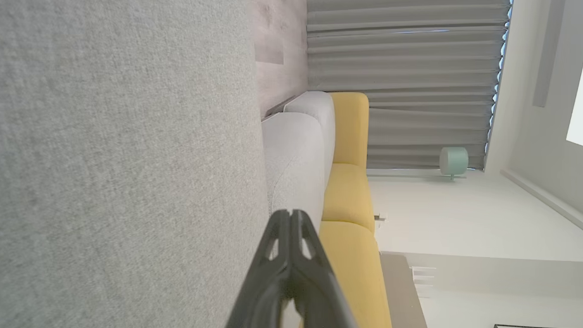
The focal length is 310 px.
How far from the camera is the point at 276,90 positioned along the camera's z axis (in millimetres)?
2126

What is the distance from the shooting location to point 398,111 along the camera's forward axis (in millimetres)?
3596

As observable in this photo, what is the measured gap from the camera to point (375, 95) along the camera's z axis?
3587mm

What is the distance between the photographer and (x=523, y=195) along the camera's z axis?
2.93 m

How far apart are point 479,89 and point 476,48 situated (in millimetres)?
421

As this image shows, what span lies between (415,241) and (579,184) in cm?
156.5

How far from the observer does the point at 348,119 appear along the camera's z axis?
2.84 metres

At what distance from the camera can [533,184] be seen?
3.06 metres

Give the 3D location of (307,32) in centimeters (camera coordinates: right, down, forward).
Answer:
(17.8, -141.1, 349.4)

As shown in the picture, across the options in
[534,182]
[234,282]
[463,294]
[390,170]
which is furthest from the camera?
[390,170]

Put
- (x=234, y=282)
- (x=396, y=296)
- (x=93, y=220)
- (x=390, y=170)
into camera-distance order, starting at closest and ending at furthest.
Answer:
(x=93, y=220) → (x=234, y=282) → (x=396, y=296) → (x=390, y=170)

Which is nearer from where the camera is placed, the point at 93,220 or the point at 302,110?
the point at 93,220

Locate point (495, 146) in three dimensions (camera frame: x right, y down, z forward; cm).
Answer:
(227.6, -19.3, 347.7)

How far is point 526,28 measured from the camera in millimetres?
3149

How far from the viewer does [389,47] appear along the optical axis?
3.43 m

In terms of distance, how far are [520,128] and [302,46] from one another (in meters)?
2.49

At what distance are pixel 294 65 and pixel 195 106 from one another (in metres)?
2.65

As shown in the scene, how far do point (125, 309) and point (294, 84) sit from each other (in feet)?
9.16

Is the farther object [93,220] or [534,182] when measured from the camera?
[534,182]

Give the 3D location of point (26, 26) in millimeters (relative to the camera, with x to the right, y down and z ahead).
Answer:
(-97, -50, 113)

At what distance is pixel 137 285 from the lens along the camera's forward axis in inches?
6.39

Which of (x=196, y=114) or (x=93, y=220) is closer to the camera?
(x=93, y=220)

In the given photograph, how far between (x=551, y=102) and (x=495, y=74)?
2.090ft
